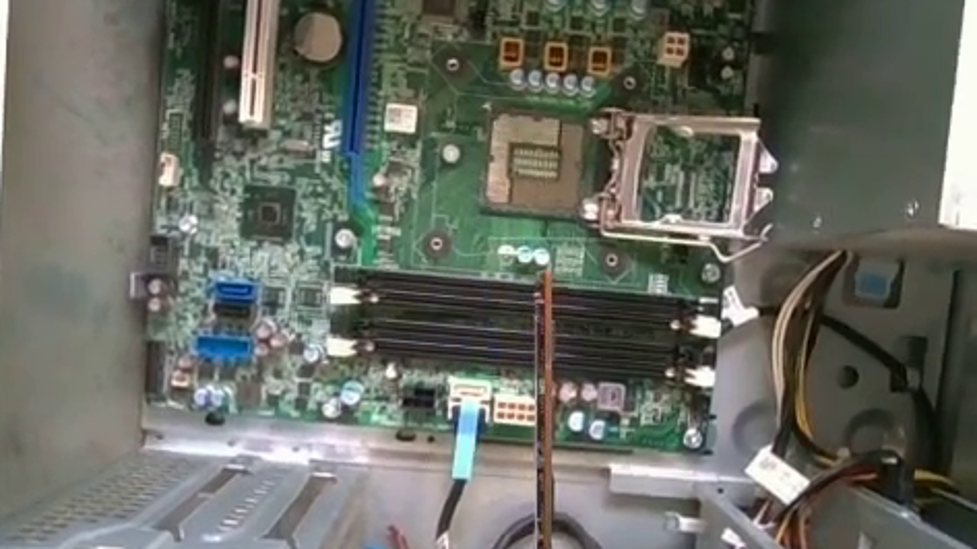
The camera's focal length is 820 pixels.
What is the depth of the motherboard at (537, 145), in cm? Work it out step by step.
Real size ≈ 24.4 cm
Opposite edges: (161, 121), (755, 159)
Size in the image = √((755 - 161)² + (159 - 121)²) = 595 px
Depth = focal length × real size / size in the image = 820 × 24.4 / 595 = 33.6 cm
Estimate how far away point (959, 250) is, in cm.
28.1
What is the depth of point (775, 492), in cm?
33.5
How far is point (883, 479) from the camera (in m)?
0.310
